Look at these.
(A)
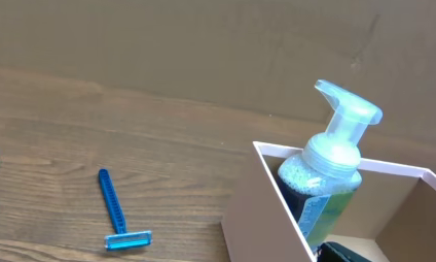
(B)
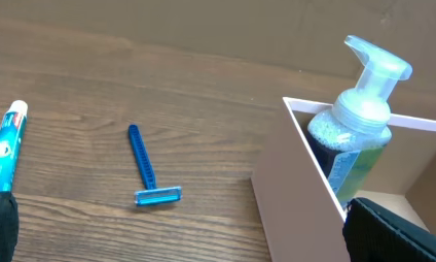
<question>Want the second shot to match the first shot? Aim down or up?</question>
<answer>up</answer>
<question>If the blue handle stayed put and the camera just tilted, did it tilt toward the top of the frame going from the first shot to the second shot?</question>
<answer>no</answer>
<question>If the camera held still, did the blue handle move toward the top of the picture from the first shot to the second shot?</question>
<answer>yes</answer>
